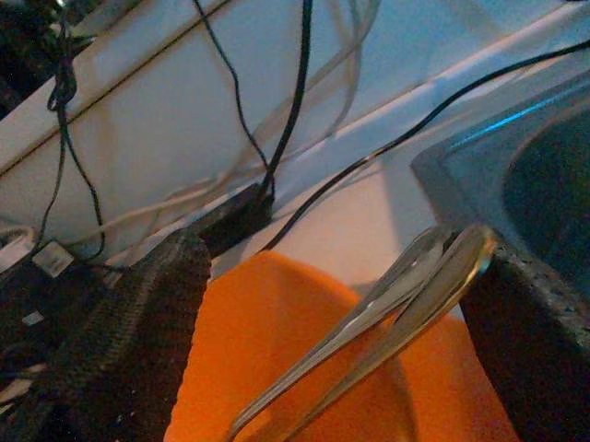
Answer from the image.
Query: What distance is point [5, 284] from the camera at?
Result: 400 mm, roughly.
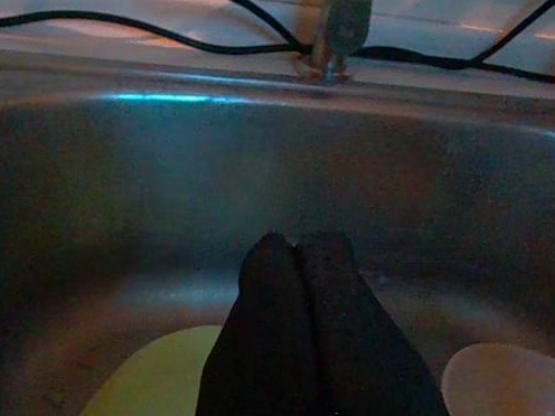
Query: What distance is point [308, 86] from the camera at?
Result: 303 mm, roughly.
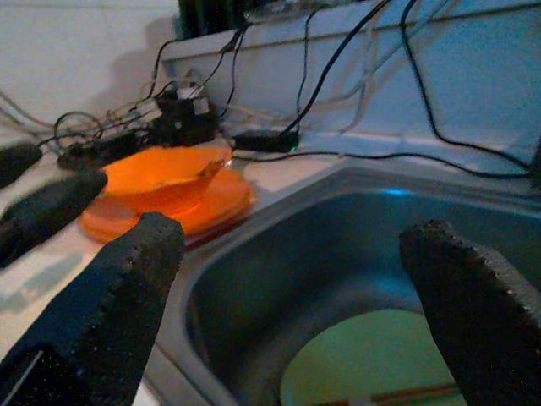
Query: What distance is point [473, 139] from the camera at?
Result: 453 mm, roughly.
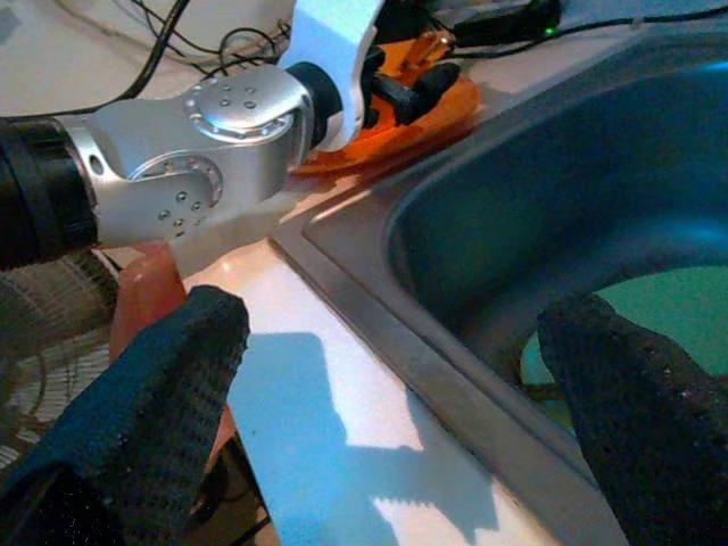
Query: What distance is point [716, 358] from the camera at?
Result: 317 mm, roughly.
